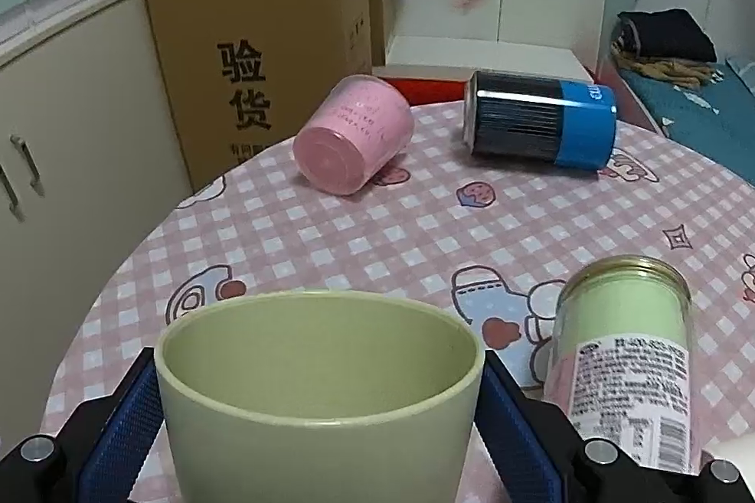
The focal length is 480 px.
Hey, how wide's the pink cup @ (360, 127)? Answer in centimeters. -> 6.0 cm wide.
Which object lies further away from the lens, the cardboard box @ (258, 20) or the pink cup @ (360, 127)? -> The cardboard box lies farther out.
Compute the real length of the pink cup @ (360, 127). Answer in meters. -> Around 0.090 m, longest side.
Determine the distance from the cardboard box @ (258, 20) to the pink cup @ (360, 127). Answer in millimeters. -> The distance is about 734 mm.
